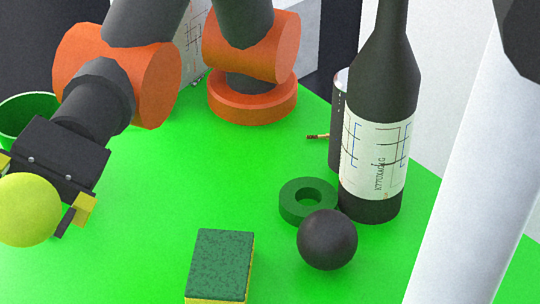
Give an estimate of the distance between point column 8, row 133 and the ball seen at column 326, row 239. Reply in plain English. 16.5 inches
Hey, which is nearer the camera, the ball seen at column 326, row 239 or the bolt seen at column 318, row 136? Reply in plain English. The ball is nearer the lens.
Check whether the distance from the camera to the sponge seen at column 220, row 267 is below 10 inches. no
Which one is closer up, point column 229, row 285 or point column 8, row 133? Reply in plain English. Point column 229, row 285 is closer to the camera.
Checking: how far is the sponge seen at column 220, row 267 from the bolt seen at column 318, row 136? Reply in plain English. About 10.6 inches apart.
